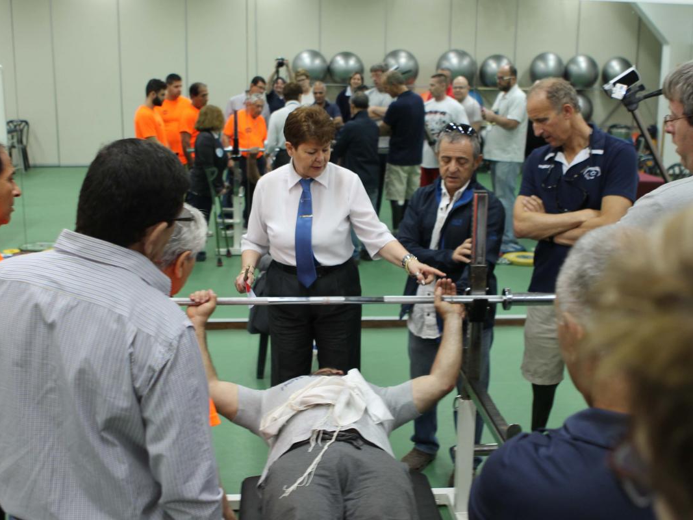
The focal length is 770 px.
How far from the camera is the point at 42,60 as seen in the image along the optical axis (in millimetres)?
6399

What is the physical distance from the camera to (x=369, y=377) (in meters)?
4.38

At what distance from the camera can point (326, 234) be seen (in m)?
3.03

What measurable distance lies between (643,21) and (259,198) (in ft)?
20.3

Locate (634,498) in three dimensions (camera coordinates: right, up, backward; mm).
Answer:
(282, -233, -754)

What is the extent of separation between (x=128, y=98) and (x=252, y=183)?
1396 mm

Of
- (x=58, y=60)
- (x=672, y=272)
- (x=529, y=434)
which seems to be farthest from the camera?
(x=58, y=60)

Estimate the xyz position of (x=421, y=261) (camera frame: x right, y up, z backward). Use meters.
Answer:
(0.31, -0.01, -3.13)

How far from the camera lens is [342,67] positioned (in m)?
9.10

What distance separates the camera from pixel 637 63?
892 centimetres

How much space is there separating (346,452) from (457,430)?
75cm

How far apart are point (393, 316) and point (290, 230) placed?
2527mm

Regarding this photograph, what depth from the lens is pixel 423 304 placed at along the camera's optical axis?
3.02 m

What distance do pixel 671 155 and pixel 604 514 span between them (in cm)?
842

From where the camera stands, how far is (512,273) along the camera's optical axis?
6.50m

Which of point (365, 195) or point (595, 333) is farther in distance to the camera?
point (365, 195)

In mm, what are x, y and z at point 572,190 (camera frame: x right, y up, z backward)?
(859, 265, -2931)

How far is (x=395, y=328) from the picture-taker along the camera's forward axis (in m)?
5.28

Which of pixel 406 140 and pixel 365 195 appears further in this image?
pixel 406 140

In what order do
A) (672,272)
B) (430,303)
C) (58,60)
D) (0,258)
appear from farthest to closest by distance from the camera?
(58,60) → (430,303) → (0,258) → (672,272)

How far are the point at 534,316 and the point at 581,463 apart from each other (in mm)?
2193

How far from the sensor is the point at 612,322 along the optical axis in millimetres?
621

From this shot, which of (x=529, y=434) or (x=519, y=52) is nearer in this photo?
(x=529, y=434)
